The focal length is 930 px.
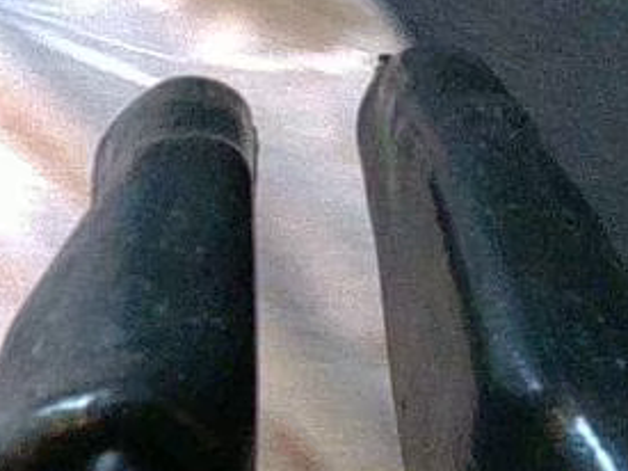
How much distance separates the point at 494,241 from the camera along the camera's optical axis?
6.5 centimetres

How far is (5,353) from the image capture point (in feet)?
0.204

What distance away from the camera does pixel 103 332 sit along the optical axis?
0.193 ft

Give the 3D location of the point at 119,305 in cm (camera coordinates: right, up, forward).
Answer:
(-1.3, -0.5, 6.0)

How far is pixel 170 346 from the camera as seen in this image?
58 millimetres

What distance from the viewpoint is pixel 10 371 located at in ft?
0.198

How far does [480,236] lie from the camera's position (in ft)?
0.216

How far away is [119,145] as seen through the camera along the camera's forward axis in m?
0.081

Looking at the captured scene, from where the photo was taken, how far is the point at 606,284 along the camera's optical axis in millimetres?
65

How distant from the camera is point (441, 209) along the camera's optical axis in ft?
0.231
